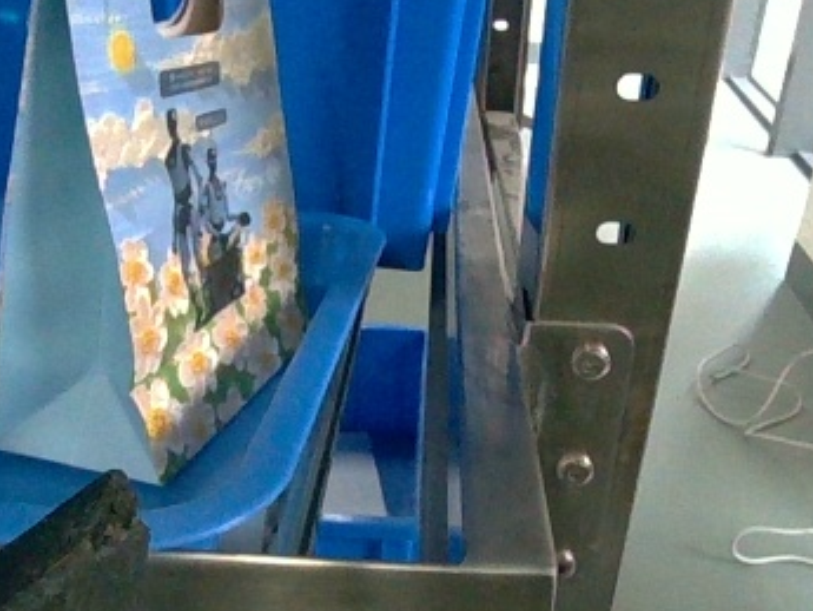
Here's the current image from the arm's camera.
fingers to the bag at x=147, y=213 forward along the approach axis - 16.3 centimeters.
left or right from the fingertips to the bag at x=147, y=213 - Left.
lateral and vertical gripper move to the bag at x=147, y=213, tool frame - 9.8 centimeters left, 4.3 centimeters down.
